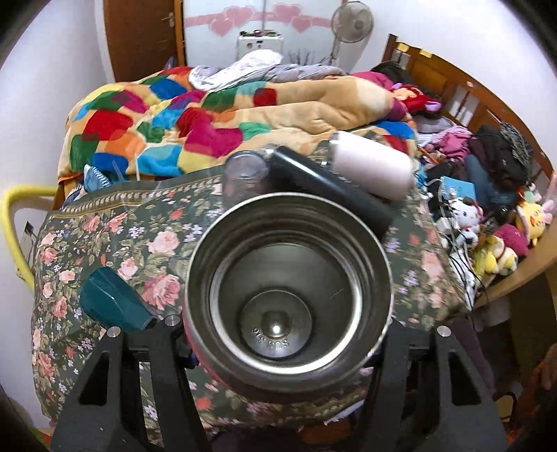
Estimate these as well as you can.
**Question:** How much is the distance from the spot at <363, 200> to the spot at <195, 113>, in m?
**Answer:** ~0.541 meters

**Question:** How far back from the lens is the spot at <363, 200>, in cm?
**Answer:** The depth is 25.8 centimeters.

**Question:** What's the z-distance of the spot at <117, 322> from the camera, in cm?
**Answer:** Somewhere near 15.9 centimeters.

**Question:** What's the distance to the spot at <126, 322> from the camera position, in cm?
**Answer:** I'd say 16.3 centimeters.

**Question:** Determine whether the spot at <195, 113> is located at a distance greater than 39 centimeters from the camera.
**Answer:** Yes.

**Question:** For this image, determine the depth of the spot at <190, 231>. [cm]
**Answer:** Maybe 28.4 centimeters.

